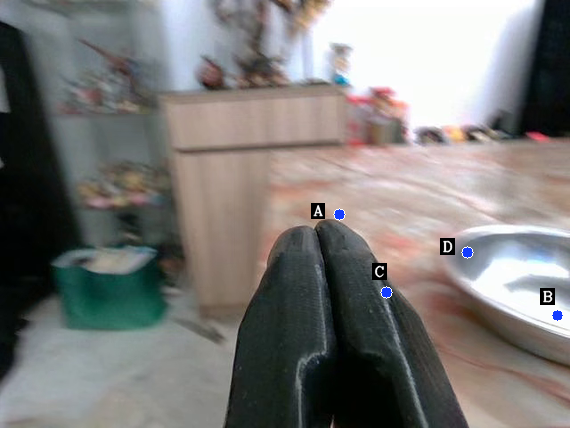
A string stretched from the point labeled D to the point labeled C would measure 30.0 cm.
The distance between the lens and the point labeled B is 29.1 cm.
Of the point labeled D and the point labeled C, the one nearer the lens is the point labeled C.
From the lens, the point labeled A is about 53.5 cm away.
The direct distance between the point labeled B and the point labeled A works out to 29.4 cm.
